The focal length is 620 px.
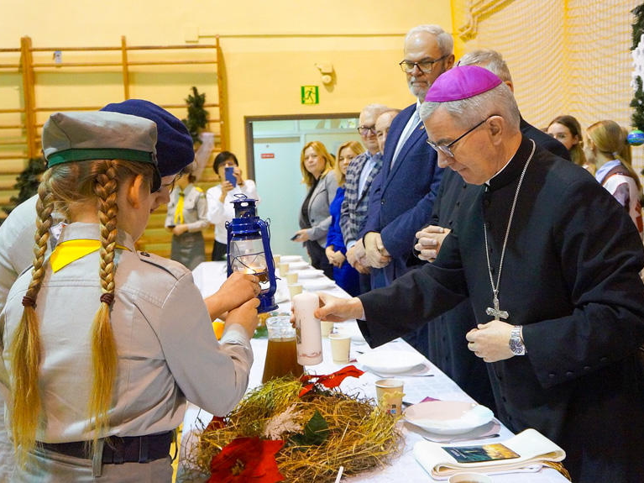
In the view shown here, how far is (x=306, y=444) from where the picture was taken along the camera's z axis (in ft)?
4.25

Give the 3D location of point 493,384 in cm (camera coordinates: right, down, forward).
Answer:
(49, 41, 177)

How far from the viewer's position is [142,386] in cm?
108

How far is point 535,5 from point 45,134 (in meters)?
6.32

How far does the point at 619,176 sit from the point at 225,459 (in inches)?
126

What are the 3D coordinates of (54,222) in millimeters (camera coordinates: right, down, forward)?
(-502, -36, 1173)

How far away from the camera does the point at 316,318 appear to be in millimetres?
1647

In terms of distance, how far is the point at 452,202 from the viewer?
2.41 m

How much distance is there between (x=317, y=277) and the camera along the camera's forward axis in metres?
4.20

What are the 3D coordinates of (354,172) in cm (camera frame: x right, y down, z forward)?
(24, -51, 457)

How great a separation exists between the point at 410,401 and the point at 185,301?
855 mm

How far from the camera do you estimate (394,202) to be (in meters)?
3.29

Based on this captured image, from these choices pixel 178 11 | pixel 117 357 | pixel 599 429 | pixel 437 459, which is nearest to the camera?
pixel 117 357

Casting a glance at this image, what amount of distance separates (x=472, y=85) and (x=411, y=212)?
5.03ft

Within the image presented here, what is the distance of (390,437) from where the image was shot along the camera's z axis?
4.50 feet

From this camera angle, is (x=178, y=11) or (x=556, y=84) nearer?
(x=556, y=84)

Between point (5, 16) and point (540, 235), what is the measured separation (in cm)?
775

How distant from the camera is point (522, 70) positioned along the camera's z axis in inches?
259

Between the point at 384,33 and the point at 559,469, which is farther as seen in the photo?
the point at 384,33

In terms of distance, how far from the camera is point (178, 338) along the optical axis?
1.08 meters

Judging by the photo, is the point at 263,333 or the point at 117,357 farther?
the point at 263,333

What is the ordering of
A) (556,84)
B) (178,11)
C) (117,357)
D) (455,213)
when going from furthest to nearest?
(178,11) → (556,84) → (455,213) → (117,357)

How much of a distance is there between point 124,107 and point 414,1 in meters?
7.38
